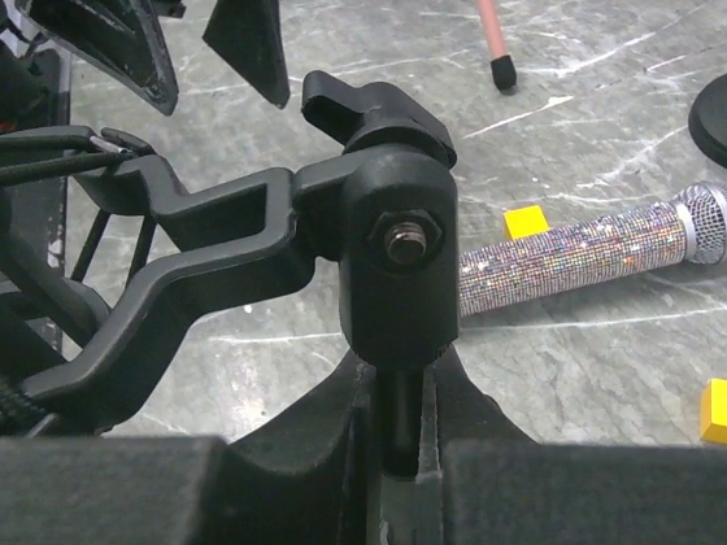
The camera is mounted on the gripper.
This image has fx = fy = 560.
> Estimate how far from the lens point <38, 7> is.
288 millimetres
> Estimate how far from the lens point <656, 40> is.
469 millimetres
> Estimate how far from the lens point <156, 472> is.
34 millimetres
